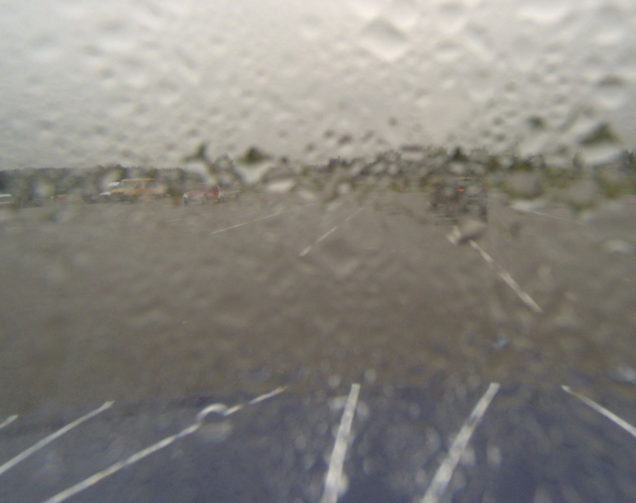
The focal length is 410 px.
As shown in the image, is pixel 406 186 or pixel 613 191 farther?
pixel 406 186

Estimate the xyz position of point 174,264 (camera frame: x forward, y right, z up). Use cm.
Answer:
(881, -284, -20)

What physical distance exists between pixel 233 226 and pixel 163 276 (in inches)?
284

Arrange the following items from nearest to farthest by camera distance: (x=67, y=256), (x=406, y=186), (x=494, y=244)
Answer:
(x=494, y=244)
(x=67, y=256)
(x=406, y=186)

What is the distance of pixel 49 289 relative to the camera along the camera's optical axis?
7263 millimetres

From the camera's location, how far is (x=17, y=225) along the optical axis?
59.5 ft

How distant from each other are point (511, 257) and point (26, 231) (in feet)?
53.5

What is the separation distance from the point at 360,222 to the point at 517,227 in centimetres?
539

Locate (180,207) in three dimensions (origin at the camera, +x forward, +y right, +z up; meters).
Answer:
(26.23, -8.30, 2.79)

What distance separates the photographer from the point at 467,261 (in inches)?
300

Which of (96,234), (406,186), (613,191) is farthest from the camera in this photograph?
(406,186)

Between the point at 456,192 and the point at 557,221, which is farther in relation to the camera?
the point at 456,192

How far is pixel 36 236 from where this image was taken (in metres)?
14.6

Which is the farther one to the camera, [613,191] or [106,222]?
[613,191]

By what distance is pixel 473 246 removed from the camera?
924 cm

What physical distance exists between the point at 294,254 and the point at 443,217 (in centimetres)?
827

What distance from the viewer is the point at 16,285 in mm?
7761

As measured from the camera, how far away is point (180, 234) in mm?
13476

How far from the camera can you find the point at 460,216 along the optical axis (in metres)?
15.6

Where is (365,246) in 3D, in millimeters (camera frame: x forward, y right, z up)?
(9877, 1191, 132)

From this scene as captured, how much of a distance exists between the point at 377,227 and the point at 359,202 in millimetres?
14100

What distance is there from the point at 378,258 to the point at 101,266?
562 centimetres

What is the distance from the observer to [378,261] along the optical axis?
8091mm
